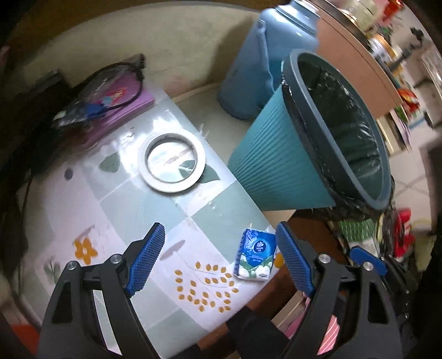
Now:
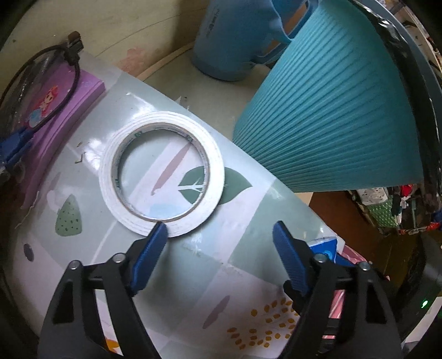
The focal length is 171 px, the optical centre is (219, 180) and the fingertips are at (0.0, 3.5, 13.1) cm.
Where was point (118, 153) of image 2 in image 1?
[152, 142]
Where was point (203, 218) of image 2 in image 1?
[185, 187]
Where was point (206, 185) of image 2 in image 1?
[193, 170]
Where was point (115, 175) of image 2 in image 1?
[147, 152]
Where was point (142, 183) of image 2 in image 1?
[160, 159]
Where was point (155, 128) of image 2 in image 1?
[176, 137]
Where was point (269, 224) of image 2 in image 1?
[224, 205]
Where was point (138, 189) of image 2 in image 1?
[157, 161]
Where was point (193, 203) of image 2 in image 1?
[183, 177]
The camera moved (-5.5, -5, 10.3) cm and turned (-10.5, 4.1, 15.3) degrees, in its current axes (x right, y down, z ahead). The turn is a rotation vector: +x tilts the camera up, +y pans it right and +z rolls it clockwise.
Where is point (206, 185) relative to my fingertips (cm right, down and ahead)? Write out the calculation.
In image 1: (193, 170)
Lens distortion: small
Corrected for the turn = (193, 170) rotated by (10.5, -4.1, -15.3) degrees = (174, 147)
Parallax in y = 147 − 185 = -38 px
Pixels from centre = 147 − 180 = -33 px
Depth = (focal length × move down − pixels from centre × move ahead) ÷ parallax = (171 × (-5) − (-33) × 10.3) ÷ (-38) = (-855 − (-339.9)) ÷ (-38) = -515.1 ÷ (-38) = 13.6 cm
Right of the camera = (x − centre x) × depth ÷ focal length = (206 − 219) × 13.6 ÷ 171 = -1.0 cm
Down from the camera = (y − centre y) × depth ÷ focal length = (185 − 180) × 13.6 ÷ 171 = 0.4 cm
Offset = (right, down, depth) − fingertips = (-1.0, 0.4, 13.6) − (0.0, 3.5, 13.1) = (-1.0, -3.1, 0.5) cm
Between the fingers? no
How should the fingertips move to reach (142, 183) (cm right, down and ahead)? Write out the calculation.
In image 1: (160, 159)
Lens distortion: small
Corrected for the turn = (160, 159) rotated by (10.5, -4.1, -15.3) degrees = (136, 145)
Parallax in y = 145 − 183 = -38 px
Pixels from centre = 145 − 180 = -35 px
Depth = (focal length × move down − pixels from centre × move ahead) ÷ parallax = (171 × (-5) − (-35) × 10.3) ÷ (-38) = (-855 − (-360.5)) ÷ (-38) = -494.5 ÷ (-38) = 13.0 cm
Right of the camera ≈ -6.3 cm
Down from the camera ≈ 0.3 cm
Offset = (right, down, depth) − fingertips = (-6.3, 0.3, 13.0) − (0.0, 3.5, 13.1) = (-6.3, -3.2, -0.1) cm
Between the fingers? no
